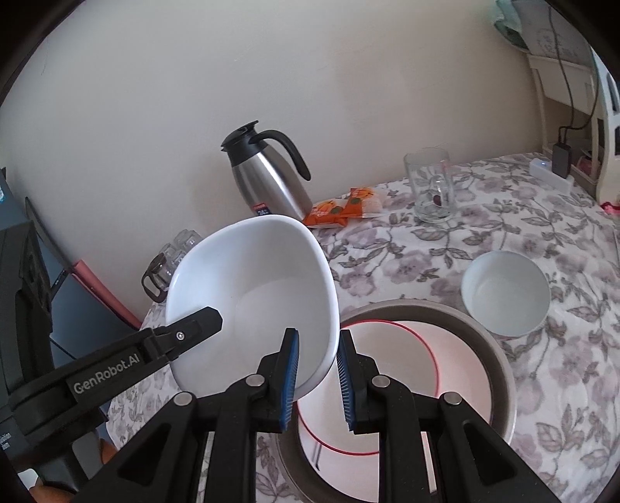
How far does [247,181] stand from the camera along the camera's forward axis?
0.452 m

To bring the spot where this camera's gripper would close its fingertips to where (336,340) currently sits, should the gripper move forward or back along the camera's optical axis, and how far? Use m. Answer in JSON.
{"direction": "back", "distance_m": 0.025}

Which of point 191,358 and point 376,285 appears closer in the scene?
point 191,358

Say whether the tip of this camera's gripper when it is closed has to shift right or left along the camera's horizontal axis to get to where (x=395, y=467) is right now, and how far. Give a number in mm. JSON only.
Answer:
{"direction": "right", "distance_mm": 19}

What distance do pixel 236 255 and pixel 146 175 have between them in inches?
29.42

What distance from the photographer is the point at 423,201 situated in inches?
14.30

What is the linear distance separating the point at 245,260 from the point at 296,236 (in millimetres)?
49

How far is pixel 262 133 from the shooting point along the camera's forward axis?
0.394m

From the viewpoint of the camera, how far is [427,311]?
22.3cm

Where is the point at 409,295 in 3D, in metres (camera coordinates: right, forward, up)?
(0.133, 0.313, -0.032)

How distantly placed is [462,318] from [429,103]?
49.7 centimetres

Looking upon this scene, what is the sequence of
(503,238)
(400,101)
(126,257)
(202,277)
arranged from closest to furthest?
(202,277), (503,238), (400,101), (126,257)

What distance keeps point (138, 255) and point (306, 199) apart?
0.881 meters

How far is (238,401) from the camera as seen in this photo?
0.216ft

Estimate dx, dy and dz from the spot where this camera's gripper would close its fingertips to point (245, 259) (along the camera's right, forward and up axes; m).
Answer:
(-0.050, 0.035, 0.046)

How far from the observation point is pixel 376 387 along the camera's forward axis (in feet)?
0.246

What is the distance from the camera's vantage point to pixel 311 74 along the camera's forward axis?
0.395 m

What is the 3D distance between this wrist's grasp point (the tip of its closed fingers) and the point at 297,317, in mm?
24

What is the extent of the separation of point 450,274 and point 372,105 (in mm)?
409

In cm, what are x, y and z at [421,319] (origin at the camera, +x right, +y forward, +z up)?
(10.9, 22.3, -4.8)

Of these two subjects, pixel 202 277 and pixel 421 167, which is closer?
pixel 202 277

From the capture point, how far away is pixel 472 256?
29.9 cm

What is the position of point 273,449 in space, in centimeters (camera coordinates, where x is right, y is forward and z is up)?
(-5.2, 23.9, -22.6)

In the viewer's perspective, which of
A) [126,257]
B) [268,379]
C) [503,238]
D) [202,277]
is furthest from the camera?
[126,257]

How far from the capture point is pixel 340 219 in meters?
0.468

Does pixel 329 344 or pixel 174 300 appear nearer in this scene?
pixel 329 344

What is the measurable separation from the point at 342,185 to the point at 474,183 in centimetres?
32.9
